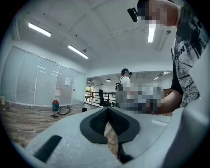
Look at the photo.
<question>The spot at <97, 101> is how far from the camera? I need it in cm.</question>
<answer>About 381.3 centimeters</answer>
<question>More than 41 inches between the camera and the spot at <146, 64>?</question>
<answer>Yes</answer>
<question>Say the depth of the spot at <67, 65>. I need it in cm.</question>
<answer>About 257.9 centimeters</answer>
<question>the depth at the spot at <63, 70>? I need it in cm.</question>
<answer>About 236.3 centimeters</answer>
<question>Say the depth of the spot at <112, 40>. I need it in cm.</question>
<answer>About 228.1 centimeters</answer>
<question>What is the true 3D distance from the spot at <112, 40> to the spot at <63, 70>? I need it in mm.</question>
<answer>About 3394 millimeters</answer>
